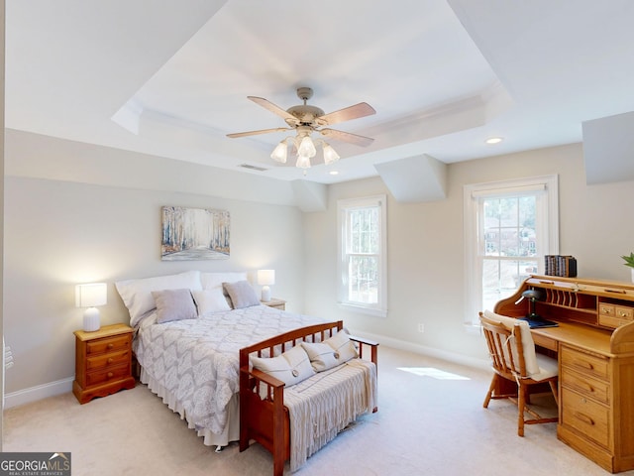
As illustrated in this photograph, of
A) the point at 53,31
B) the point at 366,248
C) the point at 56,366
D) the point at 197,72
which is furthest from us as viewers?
the point at 366,248

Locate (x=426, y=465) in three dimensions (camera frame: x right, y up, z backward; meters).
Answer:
(0.75, -1.55, -2.14)

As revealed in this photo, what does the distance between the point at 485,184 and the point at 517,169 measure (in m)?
0.34

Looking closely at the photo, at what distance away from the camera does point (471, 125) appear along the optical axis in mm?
2711

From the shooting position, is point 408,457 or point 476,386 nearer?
point 408,457

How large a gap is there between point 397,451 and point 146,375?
2579 millimetres

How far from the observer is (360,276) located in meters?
5.02

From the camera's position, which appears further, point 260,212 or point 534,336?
point 260,212

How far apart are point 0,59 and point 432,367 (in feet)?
13.8

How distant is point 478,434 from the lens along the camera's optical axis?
2.46 m

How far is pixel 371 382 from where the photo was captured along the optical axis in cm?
268

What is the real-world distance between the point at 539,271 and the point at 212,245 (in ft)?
13.3

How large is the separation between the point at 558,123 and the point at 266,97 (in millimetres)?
2419

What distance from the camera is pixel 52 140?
2.94 metres

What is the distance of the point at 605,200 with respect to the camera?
115 inches

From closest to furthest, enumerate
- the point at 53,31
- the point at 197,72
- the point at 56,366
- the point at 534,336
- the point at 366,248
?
the point at 53,31 < the point at 197,72 < the point at 534,336 < the point at 56,366 < the point at 366,248

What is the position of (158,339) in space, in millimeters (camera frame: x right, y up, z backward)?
(-1522, -978, -3012)

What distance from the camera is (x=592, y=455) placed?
2.14m

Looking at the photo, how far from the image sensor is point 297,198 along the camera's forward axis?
5.44m

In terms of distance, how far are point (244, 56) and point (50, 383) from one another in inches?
141

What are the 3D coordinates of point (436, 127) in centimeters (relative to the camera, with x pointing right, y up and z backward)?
(111, 102, -290)

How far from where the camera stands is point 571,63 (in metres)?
1.71

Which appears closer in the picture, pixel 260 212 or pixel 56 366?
pixel 56 366
